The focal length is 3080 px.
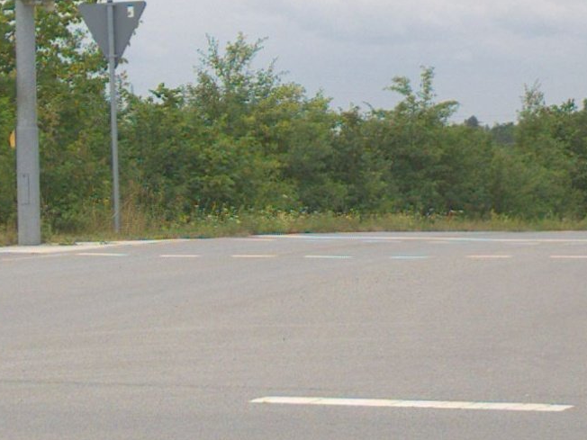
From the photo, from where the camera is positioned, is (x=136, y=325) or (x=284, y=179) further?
(x=284, y=179)

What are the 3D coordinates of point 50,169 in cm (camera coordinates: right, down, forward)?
(-239, -50, 3039)

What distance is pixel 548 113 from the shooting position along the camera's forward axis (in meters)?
61.0

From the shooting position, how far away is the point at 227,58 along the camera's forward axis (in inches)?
1828

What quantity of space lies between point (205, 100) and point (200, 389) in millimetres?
25824

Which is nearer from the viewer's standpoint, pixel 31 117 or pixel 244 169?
pixel 31 117

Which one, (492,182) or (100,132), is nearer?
(100,132)

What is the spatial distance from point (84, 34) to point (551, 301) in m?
17.2

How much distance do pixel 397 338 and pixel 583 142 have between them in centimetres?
4431

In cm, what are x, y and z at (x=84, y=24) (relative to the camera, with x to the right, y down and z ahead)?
(-251, -233, 3689)

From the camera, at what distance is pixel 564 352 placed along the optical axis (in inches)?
651

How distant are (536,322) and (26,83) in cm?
1840

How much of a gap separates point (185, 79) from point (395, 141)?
11.3 metres

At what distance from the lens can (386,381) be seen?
15.1 meters

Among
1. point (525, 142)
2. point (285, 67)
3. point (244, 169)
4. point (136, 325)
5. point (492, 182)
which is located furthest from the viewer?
point (525, 142)

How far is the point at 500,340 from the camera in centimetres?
1730

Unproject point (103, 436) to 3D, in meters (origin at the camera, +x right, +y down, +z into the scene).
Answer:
(-0.80, 0.90, 12.94)

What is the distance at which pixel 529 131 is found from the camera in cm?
6154

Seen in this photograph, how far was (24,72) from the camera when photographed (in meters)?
35.8

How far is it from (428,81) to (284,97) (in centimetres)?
792

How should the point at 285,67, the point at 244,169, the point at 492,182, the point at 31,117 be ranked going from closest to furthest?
the point at 31,117
the point at 244,169
the point at 285,67
the point at 492,182

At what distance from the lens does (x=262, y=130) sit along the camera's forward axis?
44.5m

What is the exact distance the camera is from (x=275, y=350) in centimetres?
1680
